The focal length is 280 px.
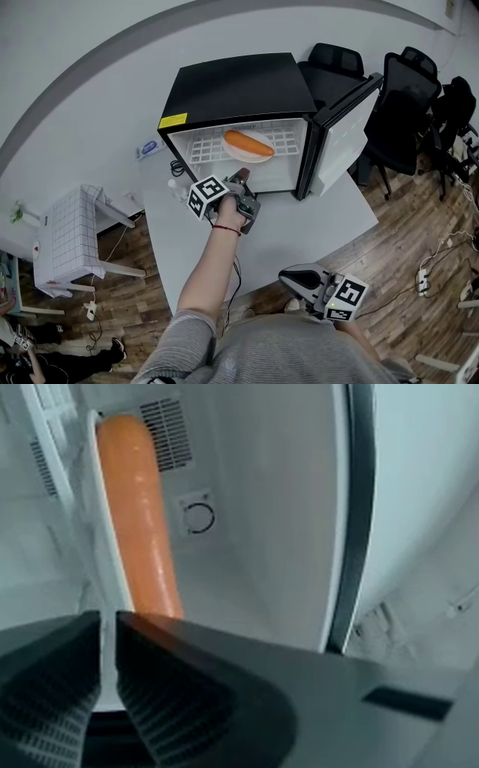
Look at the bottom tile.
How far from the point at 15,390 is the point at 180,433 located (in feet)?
0.72

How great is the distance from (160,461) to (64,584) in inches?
9.15

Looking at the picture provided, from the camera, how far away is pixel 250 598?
35.1 cm

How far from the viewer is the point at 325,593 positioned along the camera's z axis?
23.6 centimetres

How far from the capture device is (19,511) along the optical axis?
0.30m

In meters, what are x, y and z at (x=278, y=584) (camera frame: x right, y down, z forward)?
(0.038, 0.008, 0.308)

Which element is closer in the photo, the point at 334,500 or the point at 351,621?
the point at 334,500

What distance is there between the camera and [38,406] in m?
0.09

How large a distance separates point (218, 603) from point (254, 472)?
15.5 centimetres

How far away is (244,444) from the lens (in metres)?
0.26

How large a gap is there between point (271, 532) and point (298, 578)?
0.05m

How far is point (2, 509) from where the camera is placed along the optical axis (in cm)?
28.4

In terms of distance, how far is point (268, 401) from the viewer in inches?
7.68

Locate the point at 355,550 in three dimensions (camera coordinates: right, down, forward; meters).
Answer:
(0.080, -0.014, 0.214)

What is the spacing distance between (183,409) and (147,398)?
0.05 m

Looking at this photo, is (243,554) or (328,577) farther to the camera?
(243,554)

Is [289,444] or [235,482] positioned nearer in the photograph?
[289,444]

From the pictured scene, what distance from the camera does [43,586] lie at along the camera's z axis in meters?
0.36

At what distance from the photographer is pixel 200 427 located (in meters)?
0.32

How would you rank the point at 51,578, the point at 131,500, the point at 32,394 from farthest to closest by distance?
1. the point at 51,578
2. the point at 131,500
3. the point at 32,394

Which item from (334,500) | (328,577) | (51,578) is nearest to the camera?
(334,500)

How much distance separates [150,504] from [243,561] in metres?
0.22

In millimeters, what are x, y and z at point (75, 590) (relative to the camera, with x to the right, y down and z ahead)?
(-222, 32, 363)
